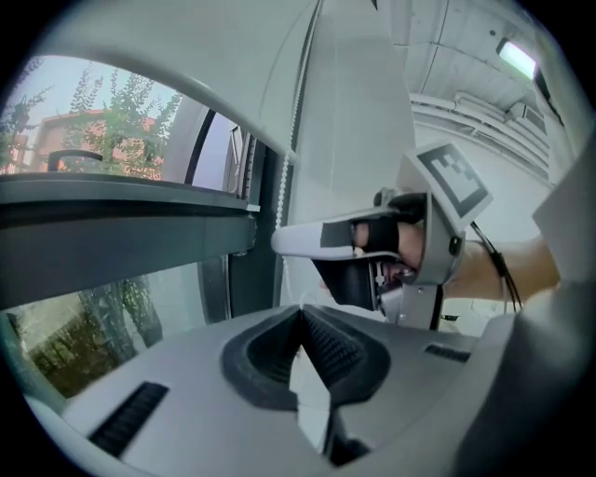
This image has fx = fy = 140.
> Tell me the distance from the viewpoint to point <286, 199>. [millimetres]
I'd say 263 mm.
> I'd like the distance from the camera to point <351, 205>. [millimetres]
The camera is 234 mm from point <351, 205>.
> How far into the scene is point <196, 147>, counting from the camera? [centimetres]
27.0 cm from the camera.
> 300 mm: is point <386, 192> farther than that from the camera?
Nope.
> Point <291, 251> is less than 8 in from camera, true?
Yep.
